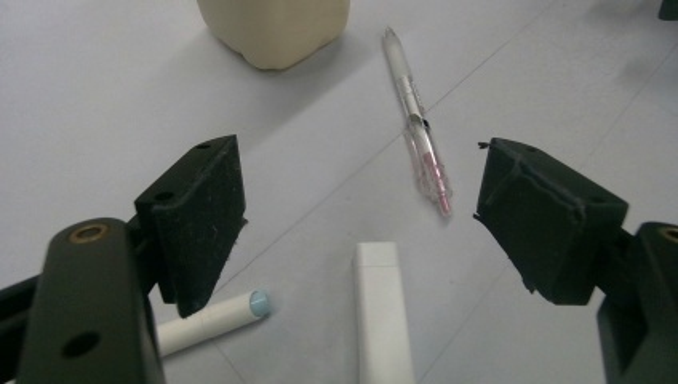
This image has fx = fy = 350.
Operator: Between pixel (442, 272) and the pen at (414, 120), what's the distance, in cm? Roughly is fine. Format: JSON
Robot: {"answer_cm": 9}
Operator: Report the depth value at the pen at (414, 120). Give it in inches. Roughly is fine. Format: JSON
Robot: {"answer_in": 8}
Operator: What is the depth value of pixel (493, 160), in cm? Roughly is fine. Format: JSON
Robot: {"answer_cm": 10}
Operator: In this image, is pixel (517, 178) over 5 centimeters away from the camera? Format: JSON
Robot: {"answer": true}
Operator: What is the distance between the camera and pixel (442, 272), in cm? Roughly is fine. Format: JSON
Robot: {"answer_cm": 17}
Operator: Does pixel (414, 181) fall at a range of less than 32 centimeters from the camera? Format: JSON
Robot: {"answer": true}
